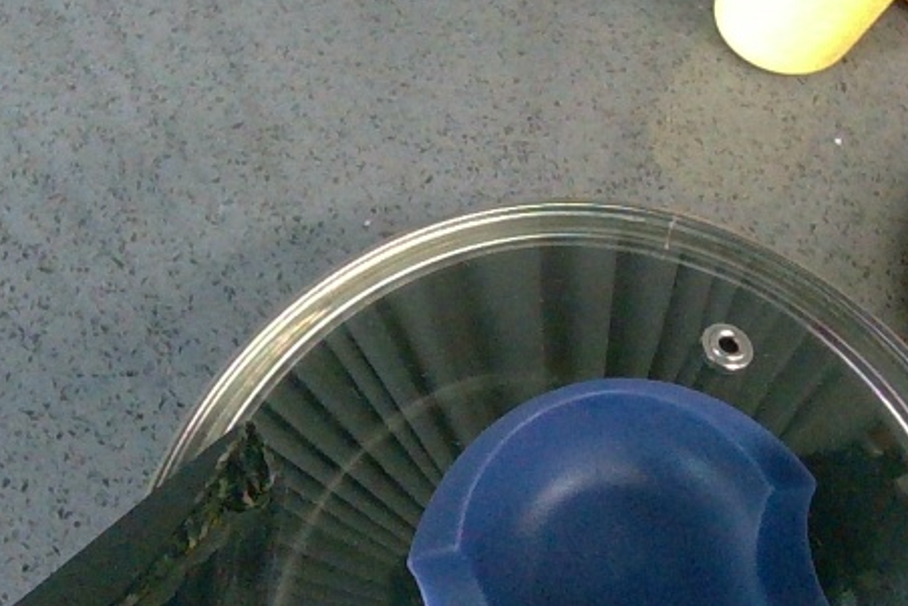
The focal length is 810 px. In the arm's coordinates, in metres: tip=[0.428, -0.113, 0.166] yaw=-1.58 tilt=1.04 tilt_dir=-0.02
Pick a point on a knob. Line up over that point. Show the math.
Knob: at (639, 576)
Spot straight below the gripper: (579, 450)
Offset right in the picture ≈ 0.008 m
Offset up in the picture ≈ -0.016 m
Picture right, in the arm's axes = (cos(yaw), sin(yaw)) = (cos(-1.58), sin(-1.58)) = (-0.009, -1.000)
Picture up, in the arm's axes = (-sin(yaw), cos(yaw)) = (1.000, -0.009)
Move = offset right * picture right + offset up * picture up = 0.008 * (-0.009, -1.000) + (-0.016) * (1.000, -0.009) = (-0.016, -0.008) m
Target = tip + move = (0.428, -0.113) + (-0.016, -0.008) = (0.412, -0.121) m
Length of the move = sqrt((-0.016)^2 + (-0.008)^2) = 0.018 m
Lined up before moving (within 0.02 m)? 0.018 < 0.02, so yes
